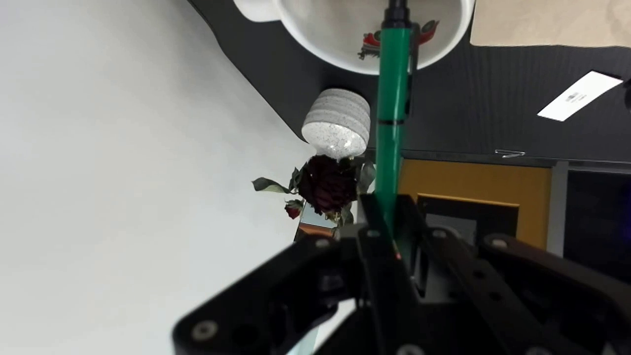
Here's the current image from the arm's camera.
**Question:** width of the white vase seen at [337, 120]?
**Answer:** 7.0 cm.

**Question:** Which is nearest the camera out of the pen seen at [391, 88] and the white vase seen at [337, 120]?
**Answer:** The pen.

